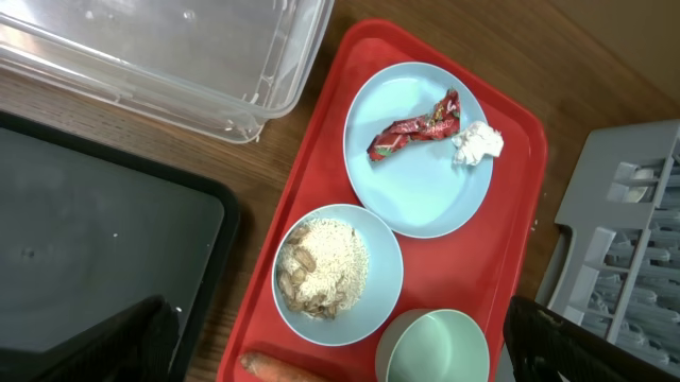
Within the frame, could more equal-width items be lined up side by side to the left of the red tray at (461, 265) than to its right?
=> yes
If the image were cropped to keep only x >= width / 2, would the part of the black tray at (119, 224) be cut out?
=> yes
